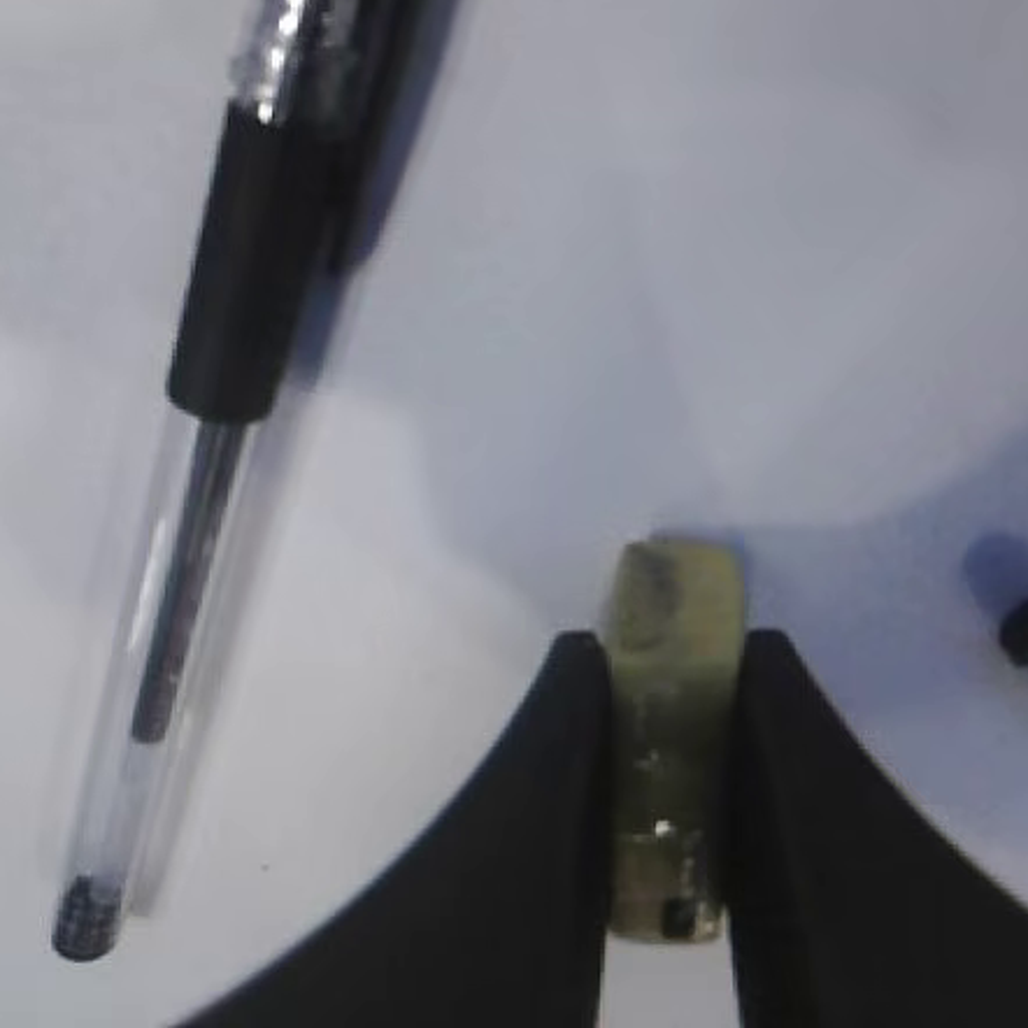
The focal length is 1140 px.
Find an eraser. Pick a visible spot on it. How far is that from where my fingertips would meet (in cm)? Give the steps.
Where the fingertips would meet: at (663, 665), depth ~ 12.1 cm
Eraser: at (675, 703), depth ~ 10.3 cm
Forward = object depth - fingertip depth = 10.3 - 12.1 = -1.8 cm
Right of the fingertips ~ 0.1 cm
Down from the fingertips ~ -0.1 cm
Distance = sqrt(forward**2 + right**2 + down**2) = sqrt((-1.8)**2 + 0.1**2 + (-0.1)**2) = 1.8 cm
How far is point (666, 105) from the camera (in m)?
0.10
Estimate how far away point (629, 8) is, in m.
0.10
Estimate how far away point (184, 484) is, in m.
0.12
